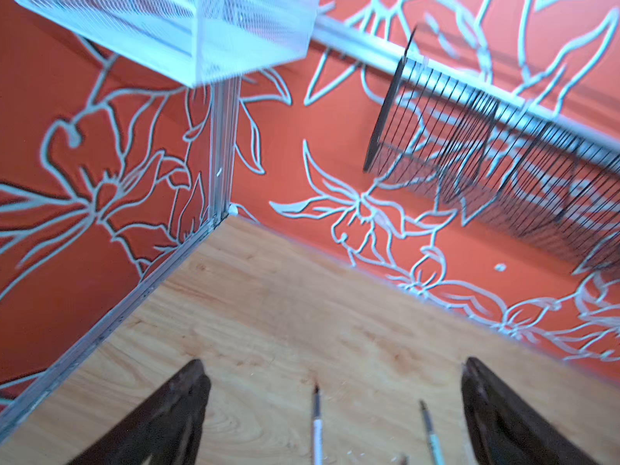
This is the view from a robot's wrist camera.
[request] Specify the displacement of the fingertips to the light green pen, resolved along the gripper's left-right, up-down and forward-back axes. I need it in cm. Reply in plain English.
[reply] I'd say 15.5 cm to the right, 35.8 cm down and 14.4 cm forward.
